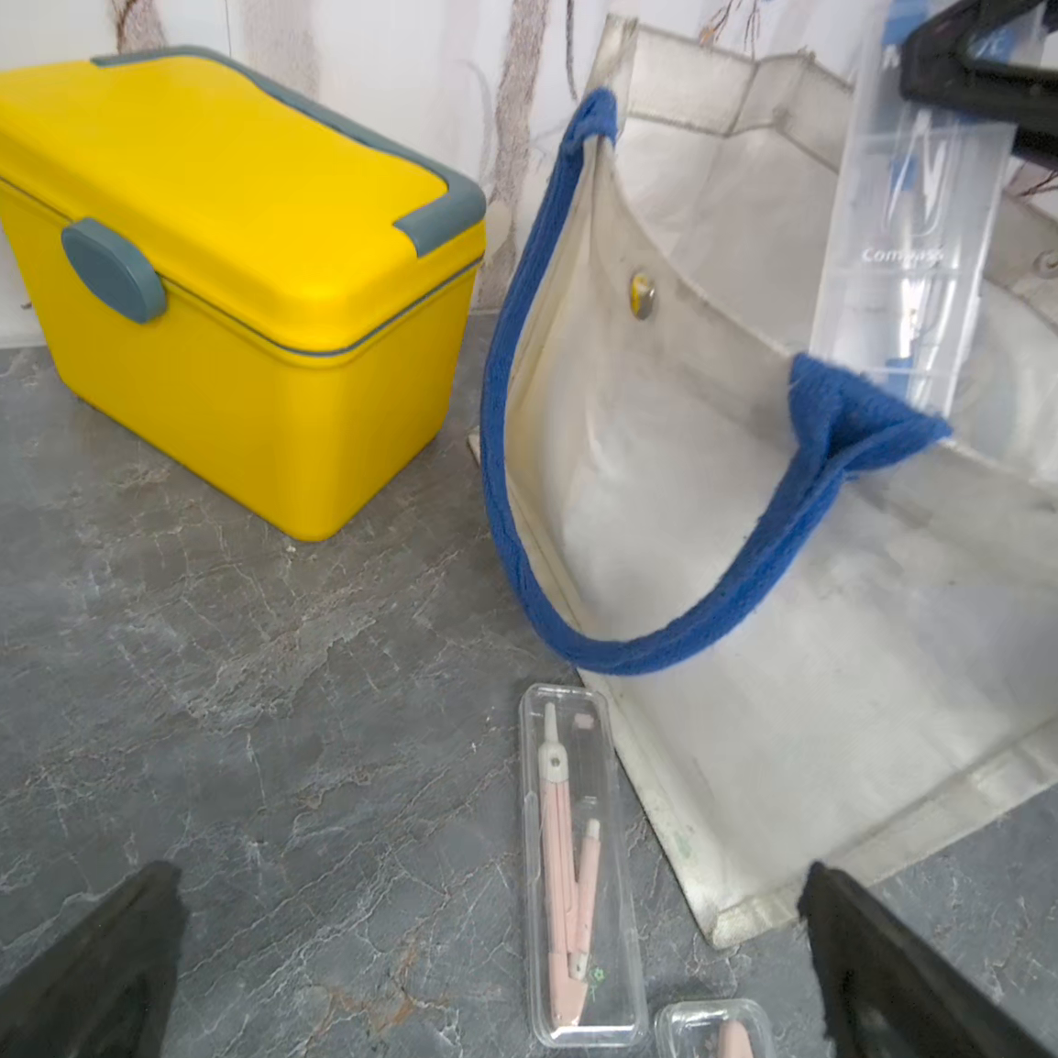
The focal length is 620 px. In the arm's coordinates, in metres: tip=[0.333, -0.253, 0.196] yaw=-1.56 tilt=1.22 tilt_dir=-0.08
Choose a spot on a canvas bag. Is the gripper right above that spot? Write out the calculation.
Canvas bag: at (836, 685)
Where the gripper would land: (375, 1034)
Error right in the picture ≈ 0.119 m
Error up in the picture ≈ 0.071 m
Picture right, in the arm's axes = (cos(yaw), sin(yaw)) = (cos(-1.56), sin(-1.56)) = (0.011, -1.000)
Picture up, in the arm's axes = (-sin(yaw), cos(yaw)) = (1.000, 0.011)
Move = error right × picture right + error up × picture up = 0.119 × (0.011, -1.000) + 0.071 × (1.000, 0.011) = (0.072, -0.118) m
New position = tip + move = (0.333, -0.253) + (0.072, -0.118) = (0.405, -0.371) m
Length of the move = √(0.072² + (-0.118)²) = 0.138 m
Lined up (within 0.02 m)? 0.138 ≥ 0.02, so no
